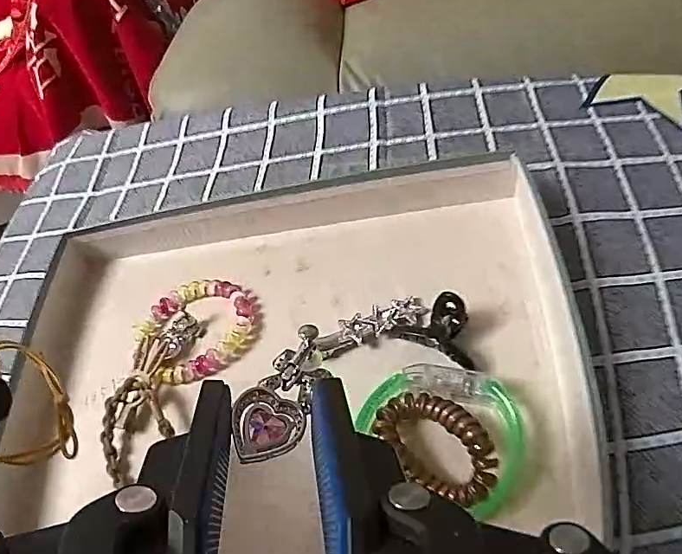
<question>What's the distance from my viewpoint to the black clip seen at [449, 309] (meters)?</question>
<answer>About 0.244 m from the camera.</answer>
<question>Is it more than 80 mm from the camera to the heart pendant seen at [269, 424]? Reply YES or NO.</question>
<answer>YES.</answer>
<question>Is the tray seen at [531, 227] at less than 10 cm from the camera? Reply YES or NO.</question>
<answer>NO.</answer>
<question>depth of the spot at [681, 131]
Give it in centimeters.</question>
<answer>Maybe 29.9 cm.</answer>
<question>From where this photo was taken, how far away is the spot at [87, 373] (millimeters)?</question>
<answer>Approximately 287 mm.</answer>
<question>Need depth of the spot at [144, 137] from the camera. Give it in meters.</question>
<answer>I'd estimate 0.425 m.</answer>
